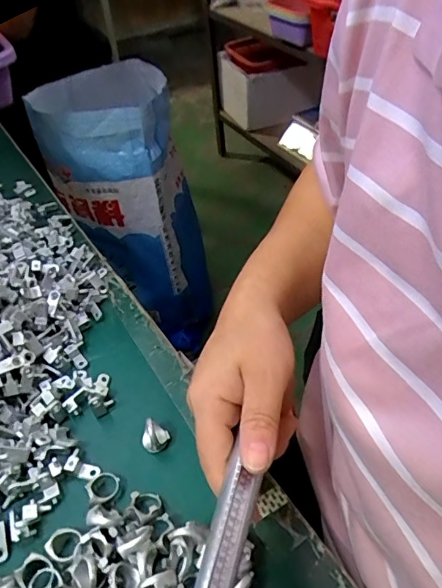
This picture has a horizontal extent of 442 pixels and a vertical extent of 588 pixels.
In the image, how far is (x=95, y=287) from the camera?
459 mm

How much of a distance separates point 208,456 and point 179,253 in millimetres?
859

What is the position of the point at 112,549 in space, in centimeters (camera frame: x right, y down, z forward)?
(-6.5, 15.4, 28.4)

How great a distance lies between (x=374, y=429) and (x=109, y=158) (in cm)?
76.5

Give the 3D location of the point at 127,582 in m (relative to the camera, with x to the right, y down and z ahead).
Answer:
(-0.054, 0.167, 0.272)

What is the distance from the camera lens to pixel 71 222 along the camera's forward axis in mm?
532

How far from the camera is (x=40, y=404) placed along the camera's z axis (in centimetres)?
36.5

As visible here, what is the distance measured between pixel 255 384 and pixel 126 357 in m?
0.168

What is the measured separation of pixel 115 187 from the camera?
91.9 centimetres

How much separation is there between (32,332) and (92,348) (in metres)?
0.051

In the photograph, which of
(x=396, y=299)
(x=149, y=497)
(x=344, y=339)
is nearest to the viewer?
(x=396, y=299)

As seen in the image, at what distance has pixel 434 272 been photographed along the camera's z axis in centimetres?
19.3

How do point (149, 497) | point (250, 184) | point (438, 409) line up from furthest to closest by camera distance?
point (250, 184) > point (149, 497) > point (438, 409)

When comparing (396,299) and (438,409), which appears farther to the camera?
(396,299)

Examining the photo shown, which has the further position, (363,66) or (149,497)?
(149,497)

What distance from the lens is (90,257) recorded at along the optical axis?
482 mm

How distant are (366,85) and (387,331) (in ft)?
0.408

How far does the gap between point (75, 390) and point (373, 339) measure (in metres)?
0.241

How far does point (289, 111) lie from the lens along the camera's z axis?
1.454 m

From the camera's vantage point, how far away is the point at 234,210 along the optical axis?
1630 mm

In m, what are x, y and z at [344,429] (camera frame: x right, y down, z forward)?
(0.066, 0.073, 0.253)

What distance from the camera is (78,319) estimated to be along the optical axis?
0.424 m

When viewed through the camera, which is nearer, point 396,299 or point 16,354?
point 396,299
